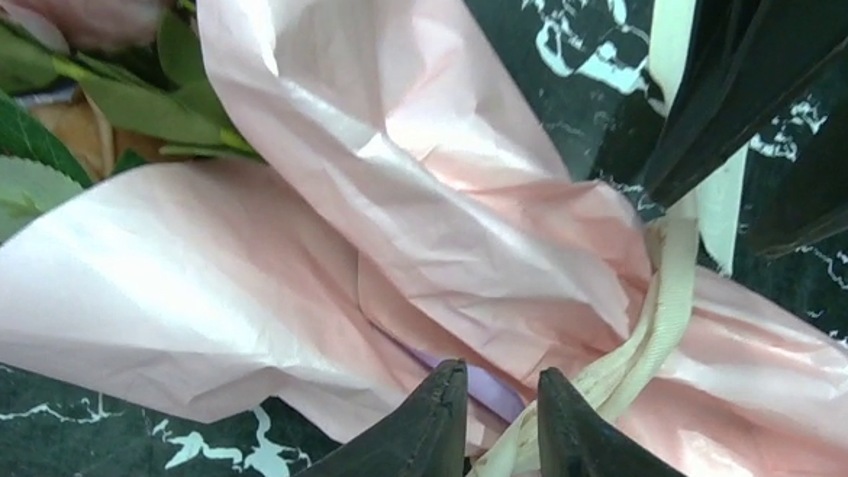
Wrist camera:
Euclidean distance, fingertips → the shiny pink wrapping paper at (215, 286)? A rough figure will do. 7 centimeters
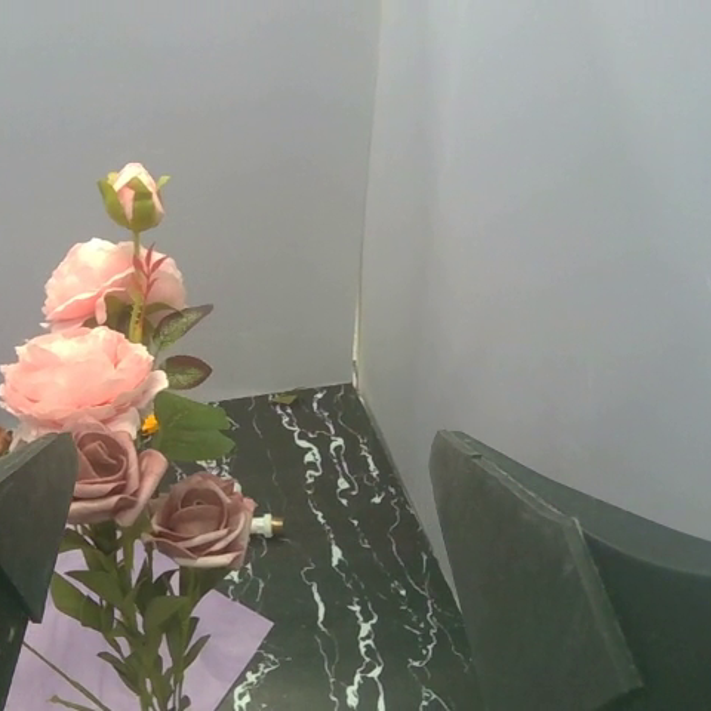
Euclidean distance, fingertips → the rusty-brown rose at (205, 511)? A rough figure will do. 17 centimeters
